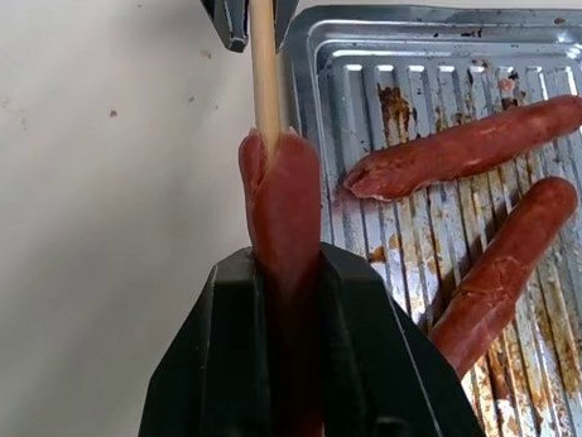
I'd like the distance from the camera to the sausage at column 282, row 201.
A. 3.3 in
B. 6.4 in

A. 3.3 in

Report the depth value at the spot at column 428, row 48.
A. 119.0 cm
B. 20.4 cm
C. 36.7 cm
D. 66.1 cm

B. 20.4 cm

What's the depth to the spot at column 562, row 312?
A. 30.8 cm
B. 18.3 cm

B. 18.3 cm

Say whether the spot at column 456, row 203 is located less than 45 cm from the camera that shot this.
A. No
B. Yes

B. Yes

